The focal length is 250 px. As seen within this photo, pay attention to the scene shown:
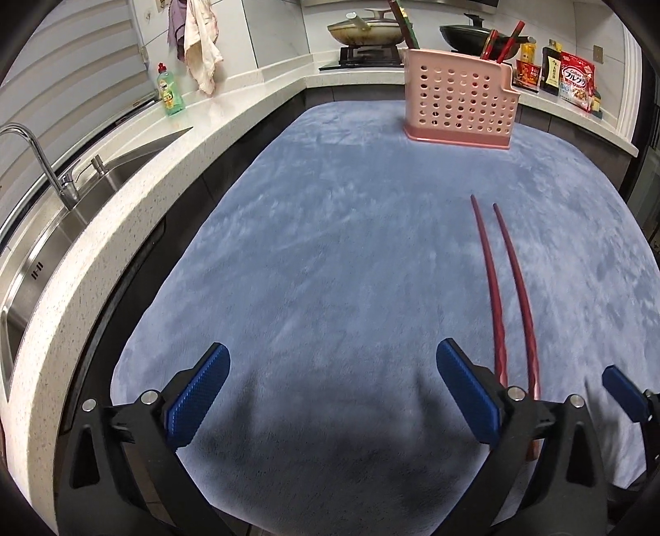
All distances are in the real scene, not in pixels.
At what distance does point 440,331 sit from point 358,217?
5.11 inches

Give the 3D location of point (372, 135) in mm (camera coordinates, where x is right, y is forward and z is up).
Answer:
(65, 356, 207)

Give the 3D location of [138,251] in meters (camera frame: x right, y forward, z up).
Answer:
(-0.223, 0.231, 0.019)

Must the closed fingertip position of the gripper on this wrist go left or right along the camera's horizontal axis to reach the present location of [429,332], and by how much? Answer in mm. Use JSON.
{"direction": "right", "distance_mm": 66}

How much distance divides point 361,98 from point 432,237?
638 mm

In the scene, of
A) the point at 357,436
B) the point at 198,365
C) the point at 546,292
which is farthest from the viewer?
the point at 546,292

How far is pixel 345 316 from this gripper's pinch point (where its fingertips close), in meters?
0.045

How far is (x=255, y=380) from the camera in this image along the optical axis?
15.2 cm

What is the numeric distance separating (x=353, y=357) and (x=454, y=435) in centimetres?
8.4

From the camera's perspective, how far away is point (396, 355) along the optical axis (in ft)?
0.499

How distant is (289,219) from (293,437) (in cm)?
19.3

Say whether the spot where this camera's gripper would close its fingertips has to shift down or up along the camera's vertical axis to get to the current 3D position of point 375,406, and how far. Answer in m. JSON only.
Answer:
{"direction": "down", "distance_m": 0.048}

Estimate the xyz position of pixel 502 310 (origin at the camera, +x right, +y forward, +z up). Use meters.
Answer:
(0.129, 0.157, -0.032)

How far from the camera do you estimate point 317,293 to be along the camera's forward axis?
189mm

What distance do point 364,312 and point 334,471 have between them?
0.109 meters

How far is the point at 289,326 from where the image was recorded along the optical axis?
0.572ft

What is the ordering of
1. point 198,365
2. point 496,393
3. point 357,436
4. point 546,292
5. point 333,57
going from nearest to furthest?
point 496,393
point 198,365
point 357,436
point 546,292
point 333,57

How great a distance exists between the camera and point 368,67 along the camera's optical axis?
61.4 centimetres

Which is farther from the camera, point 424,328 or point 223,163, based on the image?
point 223,163

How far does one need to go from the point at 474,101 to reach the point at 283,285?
1.186 ft

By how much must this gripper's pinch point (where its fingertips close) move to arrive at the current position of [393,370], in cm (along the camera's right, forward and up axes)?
(3.9, 1.6, -3.0)

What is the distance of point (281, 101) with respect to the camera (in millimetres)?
504

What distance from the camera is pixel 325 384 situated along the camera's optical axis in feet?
0.480

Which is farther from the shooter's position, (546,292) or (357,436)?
(546,292)

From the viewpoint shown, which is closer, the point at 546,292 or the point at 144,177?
the point at 546,292

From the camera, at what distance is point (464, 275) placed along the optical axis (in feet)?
0.597

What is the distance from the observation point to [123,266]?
208mm
